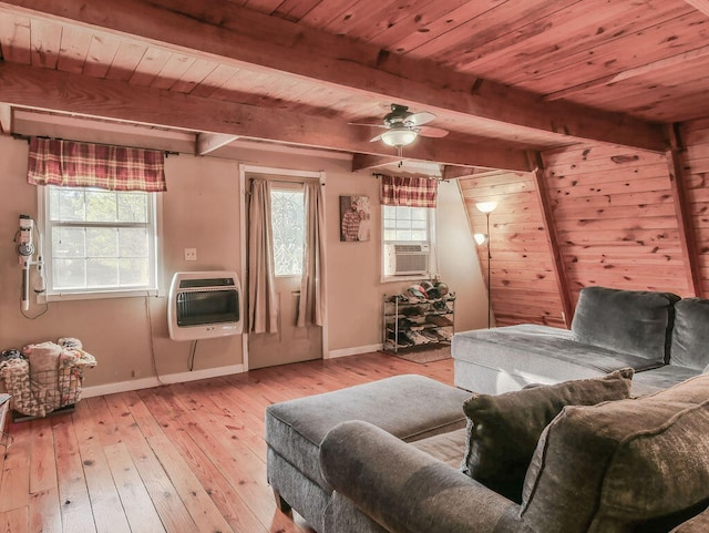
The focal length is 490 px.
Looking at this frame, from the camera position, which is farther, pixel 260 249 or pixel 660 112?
pixel 260 249

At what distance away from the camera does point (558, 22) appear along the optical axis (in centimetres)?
223

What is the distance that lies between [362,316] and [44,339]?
10.6 feet

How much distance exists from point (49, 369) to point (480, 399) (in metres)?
3.53

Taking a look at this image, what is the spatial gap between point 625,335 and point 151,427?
3494 mm

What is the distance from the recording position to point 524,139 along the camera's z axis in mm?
4715

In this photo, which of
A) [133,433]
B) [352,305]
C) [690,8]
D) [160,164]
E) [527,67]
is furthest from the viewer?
[352,305]

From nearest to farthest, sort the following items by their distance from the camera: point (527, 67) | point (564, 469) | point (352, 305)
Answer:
point (564, 469), point (527, 67), point (352, 305)

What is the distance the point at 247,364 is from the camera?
5.07m

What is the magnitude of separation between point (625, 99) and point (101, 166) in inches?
164

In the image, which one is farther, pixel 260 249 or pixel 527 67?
pixel 260 249

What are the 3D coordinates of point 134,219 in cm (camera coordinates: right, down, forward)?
(-200, -42, 443)

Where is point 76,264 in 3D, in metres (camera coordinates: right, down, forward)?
(-2.39, -0.02, 4.20)

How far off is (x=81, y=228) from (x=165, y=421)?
6.05ft

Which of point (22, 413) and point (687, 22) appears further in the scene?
point (22, 413)

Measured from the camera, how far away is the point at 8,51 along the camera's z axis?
8.47 ft

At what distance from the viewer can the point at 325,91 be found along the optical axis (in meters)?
3.26

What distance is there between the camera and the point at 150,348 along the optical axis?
14.7ft

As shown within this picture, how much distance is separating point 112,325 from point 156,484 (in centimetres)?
203

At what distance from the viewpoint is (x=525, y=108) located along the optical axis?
334cm

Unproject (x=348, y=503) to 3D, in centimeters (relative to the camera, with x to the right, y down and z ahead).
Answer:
(-2, 83, 171)

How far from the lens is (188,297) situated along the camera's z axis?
4418mm

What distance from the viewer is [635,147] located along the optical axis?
405cm
